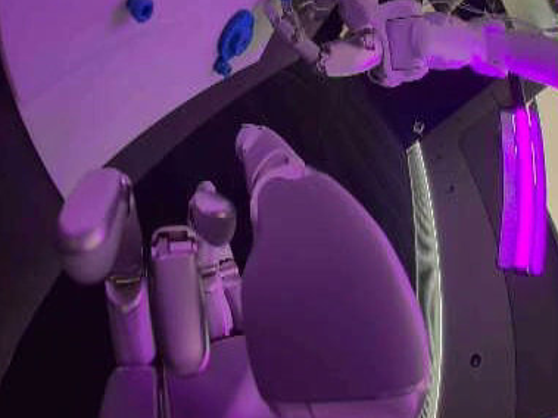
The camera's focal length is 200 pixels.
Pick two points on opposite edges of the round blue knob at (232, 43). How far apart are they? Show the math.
Actual size ≈ 7.9 cm
Edges: (215, 71), (251, 12)
Size in pixels = √((251 - 215)² + (71 - 12)²) = 69 px
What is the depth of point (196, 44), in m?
0.17
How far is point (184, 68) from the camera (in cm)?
18.8
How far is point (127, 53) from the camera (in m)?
0.11
